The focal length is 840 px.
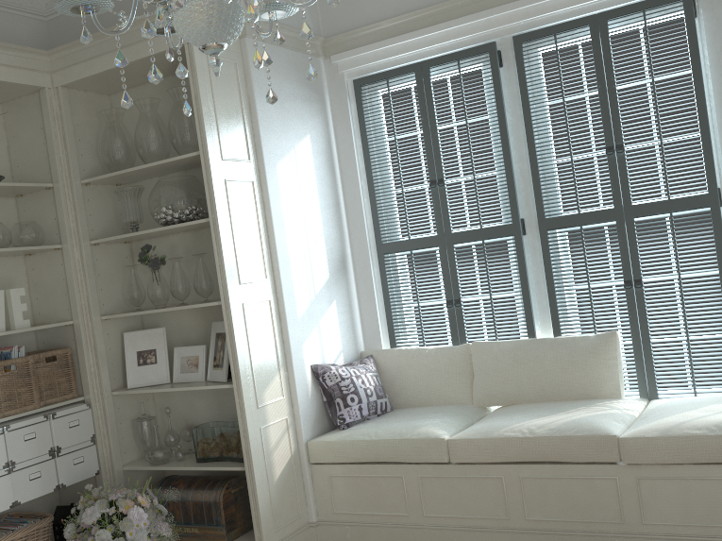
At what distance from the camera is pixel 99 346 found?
14.4 feet

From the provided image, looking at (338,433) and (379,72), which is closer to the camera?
(338,433)

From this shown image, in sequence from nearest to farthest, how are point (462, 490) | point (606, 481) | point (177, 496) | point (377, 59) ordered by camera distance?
point (606, 481), point (462, 490), point (177, 496), point (377, 59)

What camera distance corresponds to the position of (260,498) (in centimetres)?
396

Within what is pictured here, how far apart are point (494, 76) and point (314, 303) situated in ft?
5.05

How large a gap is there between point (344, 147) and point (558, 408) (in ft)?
6.37

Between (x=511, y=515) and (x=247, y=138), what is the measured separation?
221 cm

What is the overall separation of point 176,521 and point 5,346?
4.08 feet

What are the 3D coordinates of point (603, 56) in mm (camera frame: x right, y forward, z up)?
(1195, 4208, 1057)

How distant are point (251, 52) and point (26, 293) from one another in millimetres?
1801

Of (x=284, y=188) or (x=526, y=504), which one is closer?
(x=526, y=504)

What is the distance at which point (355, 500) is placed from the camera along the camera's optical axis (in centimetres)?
420

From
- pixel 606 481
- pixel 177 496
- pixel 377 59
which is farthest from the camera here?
pixel 377 59

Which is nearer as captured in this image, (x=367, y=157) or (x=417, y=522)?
(x=417, y=522)

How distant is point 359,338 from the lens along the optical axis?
492 centimetres

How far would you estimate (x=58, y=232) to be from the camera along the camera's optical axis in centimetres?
441

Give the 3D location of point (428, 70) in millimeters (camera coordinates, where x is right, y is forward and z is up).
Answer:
(372, 4646, 1101)

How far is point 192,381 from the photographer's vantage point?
4356 mm

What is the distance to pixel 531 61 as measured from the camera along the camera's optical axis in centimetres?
438

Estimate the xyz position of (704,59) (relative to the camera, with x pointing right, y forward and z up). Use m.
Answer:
(1.63, 4.07, 1.00)

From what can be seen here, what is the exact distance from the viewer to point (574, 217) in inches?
171

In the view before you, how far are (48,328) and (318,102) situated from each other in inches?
77.8

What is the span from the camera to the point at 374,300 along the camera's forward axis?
4934 mm
